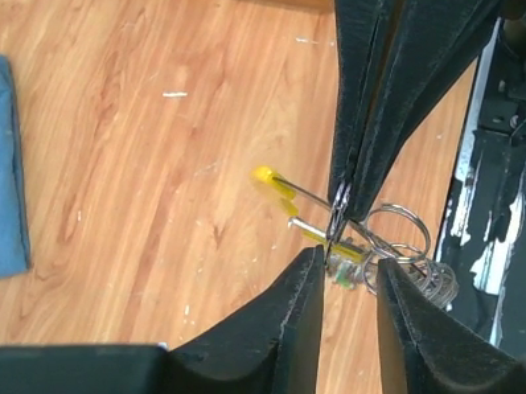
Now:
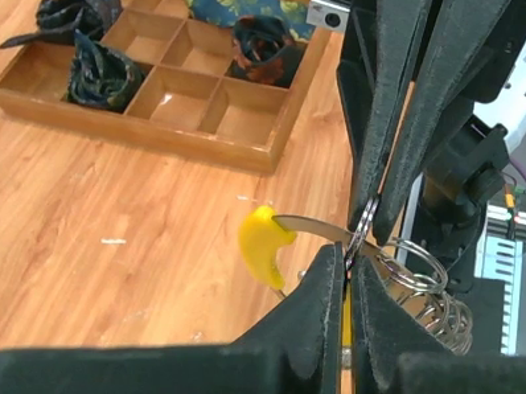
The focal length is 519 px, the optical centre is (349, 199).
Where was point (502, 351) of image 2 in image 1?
out of view
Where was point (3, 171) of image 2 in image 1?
[56, 24]
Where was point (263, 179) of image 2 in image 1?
[322, 17]
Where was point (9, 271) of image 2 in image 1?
[82, 129]
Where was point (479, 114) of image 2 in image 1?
out of view
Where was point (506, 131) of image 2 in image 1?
out of view
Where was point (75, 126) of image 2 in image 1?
out of view
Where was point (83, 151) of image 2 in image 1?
out of view
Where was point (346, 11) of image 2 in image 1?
moved
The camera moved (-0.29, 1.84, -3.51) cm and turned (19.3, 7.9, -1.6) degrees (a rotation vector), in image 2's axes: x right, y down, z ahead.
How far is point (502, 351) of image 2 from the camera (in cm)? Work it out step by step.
In image 1: out of view, so can't triangulate
Depth by eye ≈ 50.2 cm
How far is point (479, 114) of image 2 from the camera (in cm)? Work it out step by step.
In image 1: out of view, so can't triangulate
Depth by eye ≈ 45.2 cm
